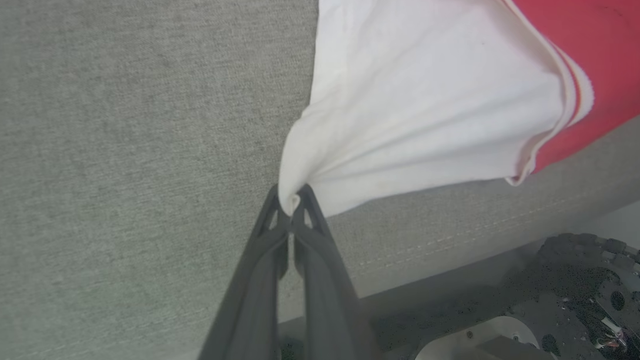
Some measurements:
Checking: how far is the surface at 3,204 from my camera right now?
The surface at 3,204 has a depth from the camera of 4.7 in.
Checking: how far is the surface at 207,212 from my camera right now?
The surface at 207,212 has a depth from the camera of 5.4 in.
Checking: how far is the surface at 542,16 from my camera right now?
The surface at 542,16 has a depth from the camera of 6.5 in.
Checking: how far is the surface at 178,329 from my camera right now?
The surface at 178,329 has a depth from the camera of 5.4 in.
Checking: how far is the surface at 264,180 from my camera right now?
The surface at 264,180 has a depth from the camera of 5.6 in.
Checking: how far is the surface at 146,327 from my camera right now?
The surface at 146,327 has a depth from the camera of 5.3 in.
